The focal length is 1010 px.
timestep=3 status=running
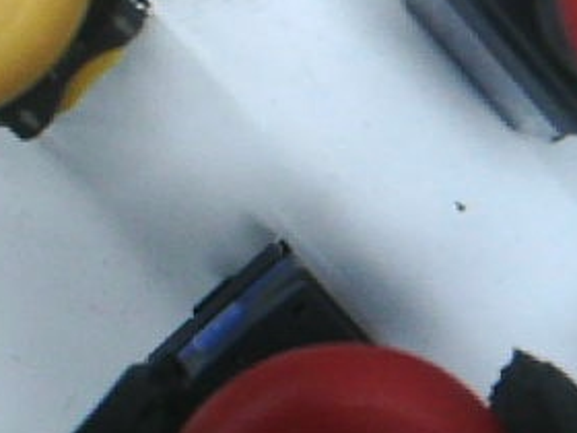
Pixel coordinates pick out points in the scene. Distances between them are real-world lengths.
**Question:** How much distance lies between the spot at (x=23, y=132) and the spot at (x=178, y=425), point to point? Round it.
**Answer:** 2 inches.

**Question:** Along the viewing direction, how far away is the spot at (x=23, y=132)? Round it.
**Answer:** 6 inches.

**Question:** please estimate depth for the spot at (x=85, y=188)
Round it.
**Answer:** 7 inches.

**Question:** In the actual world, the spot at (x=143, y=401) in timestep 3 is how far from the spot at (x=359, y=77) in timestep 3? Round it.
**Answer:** 4 inches.

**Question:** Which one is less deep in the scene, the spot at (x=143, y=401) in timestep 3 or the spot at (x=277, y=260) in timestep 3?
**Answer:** The spot at (x=143, y=401) in timestep 3.

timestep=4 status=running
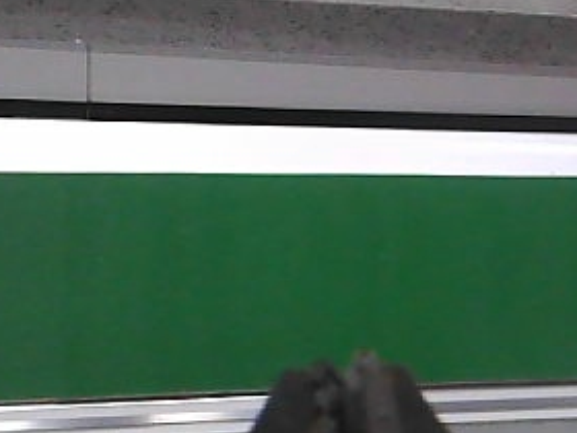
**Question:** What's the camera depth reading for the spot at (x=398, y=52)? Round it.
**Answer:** 26 inches.

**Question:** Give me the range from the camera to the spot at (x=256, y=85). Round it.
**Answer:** 27 inches.

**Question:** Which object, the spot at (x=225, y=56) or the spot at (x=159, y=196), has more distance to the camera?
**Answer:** The spot at (x=225, y=56).

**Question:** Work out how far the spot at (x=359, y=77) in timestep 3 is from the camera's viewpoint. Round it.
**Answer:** 7 inches.

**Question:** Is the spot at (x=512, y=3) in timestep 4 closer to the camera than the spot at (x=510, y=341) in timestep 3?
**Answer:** No.

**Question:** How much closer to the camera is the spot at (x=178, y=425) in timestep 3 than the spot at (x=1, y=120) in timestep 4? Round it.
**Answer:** 21 inches.

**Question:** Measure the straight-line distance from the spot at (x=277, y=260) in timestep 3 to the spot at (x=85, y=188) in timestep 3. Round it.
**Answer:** 2 inches.

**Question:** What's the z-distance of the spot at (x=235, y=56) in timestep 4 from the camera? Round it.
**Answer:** 26 inches.

